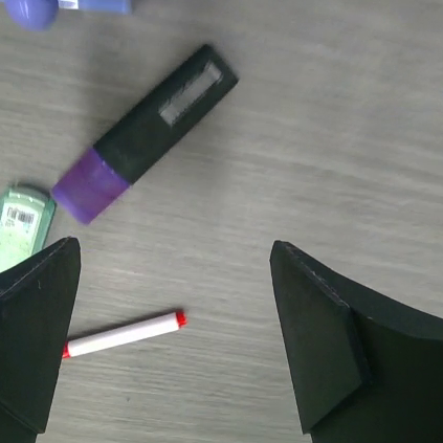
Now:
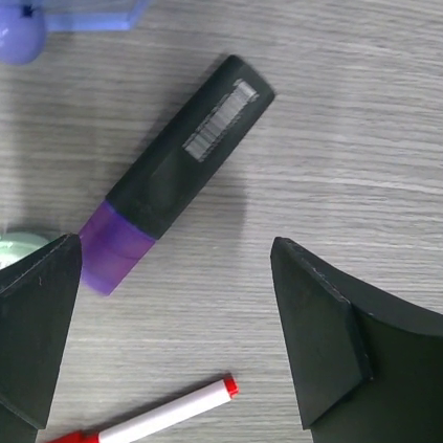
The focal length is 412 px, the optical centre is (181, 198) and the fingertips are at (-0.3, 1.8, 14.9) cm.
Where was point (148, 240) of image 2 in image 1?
[123, 184]
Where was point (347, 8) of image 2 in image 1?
[305, 17]
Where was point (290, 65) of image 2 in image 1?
[256, 57]
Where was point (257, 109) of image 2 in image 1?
[222, 89]
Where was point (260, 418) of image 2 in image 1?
[203, 351]
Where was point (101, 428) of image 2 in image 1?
[70, 338]
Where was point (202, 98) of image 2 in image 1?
[178, 76]
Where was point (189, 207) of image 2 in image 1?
[160, 163]
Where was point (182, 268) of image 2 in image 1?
[151, 214]
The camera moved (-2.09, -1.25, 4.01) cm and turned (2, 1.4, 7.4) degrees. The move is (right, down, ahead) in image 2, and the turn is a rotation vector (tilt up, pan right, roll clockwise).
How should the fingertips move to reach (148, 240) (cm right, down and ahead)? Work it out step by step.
Same point in image 1: (123, 184)
Lens distortion: small
Corrected for the turn = (123, 184) rotated by (-2, -1.4, -7.4) degrees = (112, 207)
Shift in x = 112 − 148 = -36 px
Pixels from centre = 112 − 181 = -69 px
Depth = (focal length × move right − pixels from centre × move ahead) / shift = (412 × (-2.09) − (-69) × 4.01) / (-36) = (-861.08 − (-276.69)) / (-36) = -584.39 / (-36) = 16.2 cm
Right of the camera = (x − centre x) × depth / focal length = (148 − 181) × 16.2 / 412 = -1.3 cm
Down from the camera = (y − centre y) × depth / focal length = (240 − 198) × 16.2 / 412 = 1.7 cm
From the fingertips = (right, down, depth) − fingertips = (-1.3, 1.7, 16.2) − (-0.3, 1.8, 14.9) = (-1.0, -0.1, 1.3) cm
Between the fingers? maybe
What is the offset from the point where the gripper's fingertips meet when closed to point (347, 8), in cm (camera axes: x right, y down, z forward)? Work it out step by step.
Same point in image 1: (305, 17)
Lens distortion: small
Corrected for the turn = (305, 17) rotated by (-2, -1.4, -7.4) degrees = (270, 22)
Shift in x = 270 − 347 = -77 px
Pixels from centre = 270 − 181 = 89 px
Depth = (focal length × move right − pixels from centre × move ahead) / shift = (412 × (-2.09) − 89 × 4.01) / (-77) = (-861.08 − 356.89) / (-77) = -1217.97 / (-77) = 15.8 cm
Right of the camera = (x − centre x) × depth / focal length = (347 − 181) × 15.8 / 412 = 6.4 cm
Down from the camera = (y − centre y) × depth / focal length = (8 − 198) × 15.8 / 412 = -7.3 cm
From the fingertips = (right, down, depth) − fingertips = (6.4, -7.3, 15.8) − (-0.3, 1.8, 14.9) = (6.7, -9.1, 0.9) cm
Between the fingers? no
